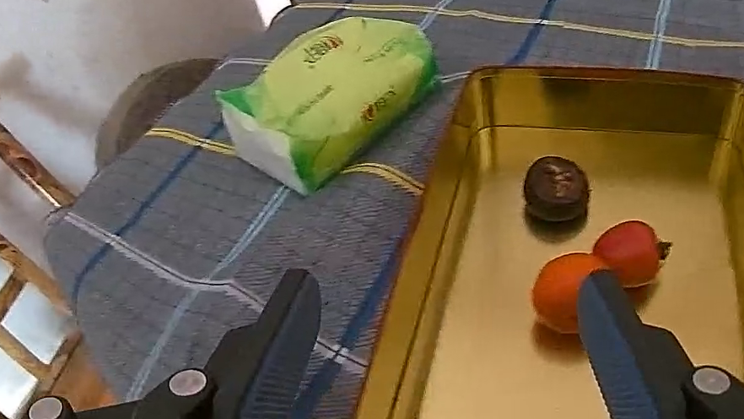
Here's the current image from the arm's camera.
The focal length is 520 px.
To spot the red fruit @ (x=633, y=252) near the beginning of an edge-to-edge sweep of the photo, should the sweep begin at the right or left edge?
right
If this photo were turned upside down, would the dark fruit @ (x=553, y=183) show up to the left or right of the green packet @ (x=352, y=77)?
left
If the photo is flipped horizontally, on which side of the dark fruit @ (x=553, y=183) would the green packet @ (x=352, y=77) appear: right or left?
right
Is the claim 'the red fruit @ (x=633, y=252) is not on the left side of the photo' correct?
yes
